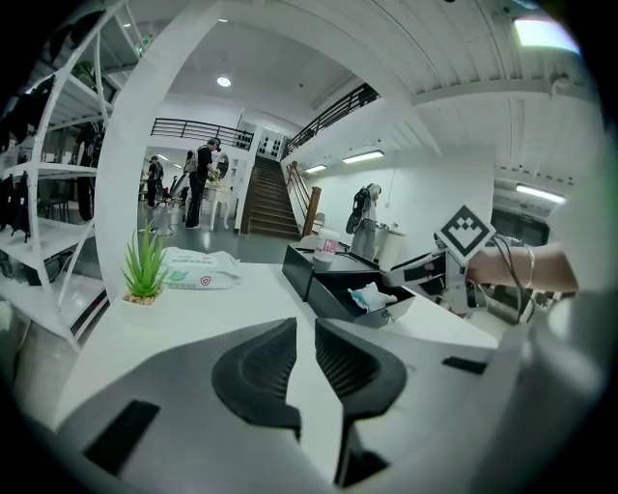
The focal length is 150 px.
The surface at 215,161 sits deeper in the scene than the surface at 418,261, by 233.7 cm.
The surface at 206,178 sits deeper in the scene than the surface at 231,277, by 193.3 cm.
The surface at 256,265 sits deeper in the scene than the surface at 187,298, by 20.5 cm.
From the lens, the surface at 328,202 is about 444.6 cm away.
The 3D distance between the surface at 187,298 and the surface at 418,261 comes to 39.3 cm.
